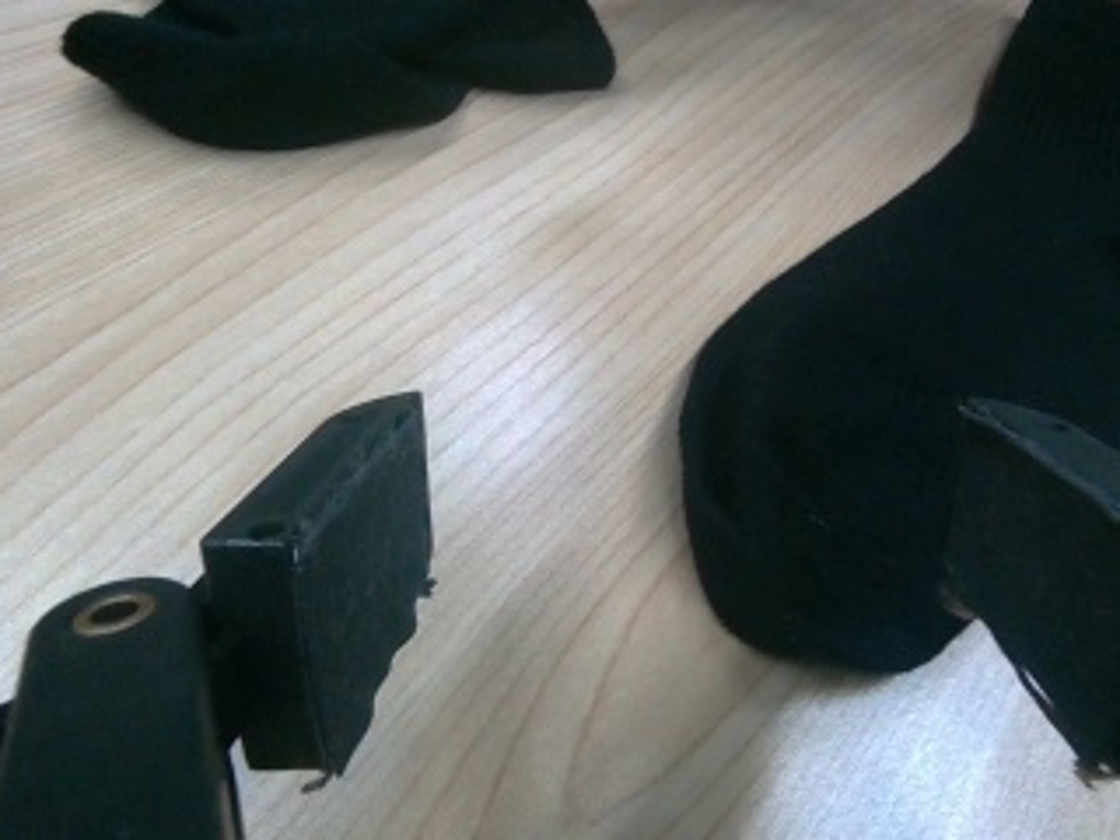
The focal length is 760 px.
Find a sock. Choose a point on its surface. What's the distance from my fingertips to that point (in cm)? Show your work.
Where the fingertips would meet: at (684, 471), depth ≈ 11.4 cm
Sock: at (257, 75), depth ≈ 16.4 cm
Ahead = object depth − fingertip depth = 16.4 − 11.4 = 5.0 cm
Right of the fingertips ≈ -8.8 cm
Down from the fingertips ≈ -8.2 cm
Distance = √(ahead² + right² + down²) = √(5.0² + (-8.8)² + (-8.2)²) = 13.0 cm
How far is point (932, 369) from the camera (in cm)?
15.9
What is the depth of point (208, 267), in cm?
15.3
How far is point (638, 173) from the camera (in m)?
0.190
